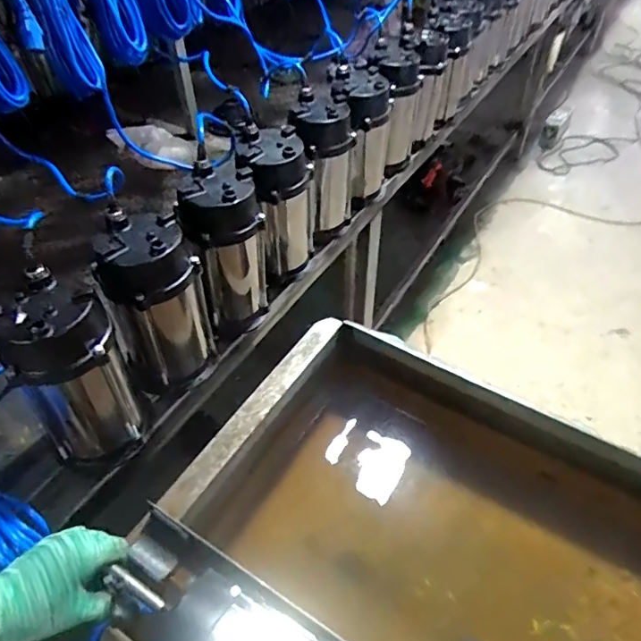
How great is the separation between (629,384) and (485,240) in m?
0.795

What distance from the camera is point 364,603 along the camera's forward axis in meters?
0.764

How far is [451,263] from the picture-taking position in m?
2.161

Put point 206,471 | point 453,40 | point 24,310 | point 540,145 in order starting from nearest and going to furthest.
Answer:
point 24,310 → point 206,471 → point 453,40 → point 540,145

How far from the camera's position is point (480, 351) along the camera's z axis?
1.822 metres

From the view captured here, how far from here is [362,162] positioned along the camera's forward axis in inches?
40.92

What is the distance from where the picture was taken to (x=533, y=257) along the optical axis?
205.9 centimetres

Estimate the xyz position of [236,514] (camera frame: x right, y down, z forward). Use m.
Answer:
(-0.133, 0.306, 0.812)

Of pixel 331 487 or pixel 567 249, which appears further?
pixel 567 249

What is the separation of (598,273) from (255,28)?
1.612m

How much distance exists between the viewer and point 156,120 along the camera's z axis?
140.7cm

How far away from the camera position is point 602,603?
0.773 meters

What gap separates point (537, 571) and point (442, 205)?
210.3 centimetres

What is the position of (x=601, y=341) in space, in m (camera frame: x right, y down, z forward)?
(0.971, 0.071, 1.776)

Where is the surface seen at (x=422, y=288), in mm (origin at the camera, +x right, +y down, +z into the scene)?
(400, -126, 2019)

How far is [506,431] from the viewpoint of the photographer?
34.32 inches

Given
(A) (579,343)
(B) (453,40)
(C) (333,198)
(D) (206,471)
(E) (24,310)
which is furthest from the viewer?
(A) (579,343)

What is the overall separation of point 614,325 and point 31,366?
1839 mm

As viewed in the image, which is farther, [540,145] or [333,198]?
[540,145]

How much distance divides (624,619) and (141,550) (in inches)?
27.42

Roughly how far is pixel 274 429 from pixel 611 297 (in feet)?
5.117

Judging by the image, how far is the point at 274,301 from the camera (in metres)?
0.962

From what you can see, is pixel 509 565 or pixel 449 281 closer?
pixel 509 565
